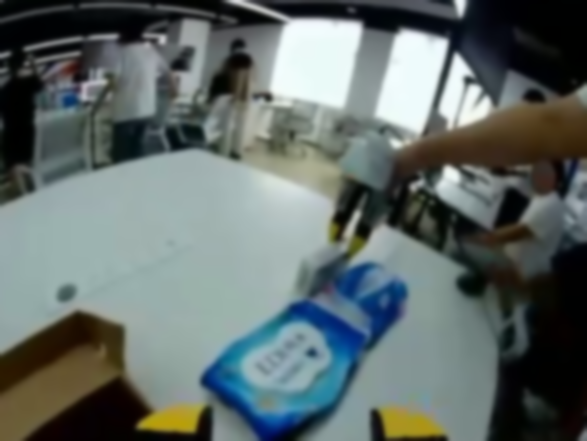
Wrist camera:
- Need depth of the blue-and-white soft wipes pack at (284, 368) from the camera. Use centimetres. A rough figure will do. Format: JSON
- {"estimate_cm": 27}
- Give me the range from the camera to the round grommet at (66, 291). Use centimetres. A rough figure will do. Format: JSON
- {"estimate_cm": 34}
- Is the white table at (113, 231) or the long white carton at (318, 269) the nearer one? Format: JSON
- {"estimate": "long white carton"}
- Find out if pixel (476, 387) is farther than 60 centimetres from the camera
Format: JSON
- {"estimate": false}
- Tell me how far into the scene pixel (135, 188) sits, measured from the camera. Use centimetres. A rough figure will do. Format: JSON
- {"estimate_cm": 71}
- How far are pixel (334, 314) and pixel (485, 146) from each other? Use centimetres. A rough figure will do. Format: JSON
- {"estimate_cm": 31}
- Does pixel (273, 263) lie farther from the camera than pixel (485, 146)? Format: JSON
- {"estimate": true}
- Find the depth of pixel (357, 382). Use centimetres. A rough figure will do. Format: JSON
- {"estimate_cm": 31}
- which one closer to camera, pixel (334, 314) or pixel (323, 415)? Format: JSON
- {"estimate": "pixel (323, 415)"}
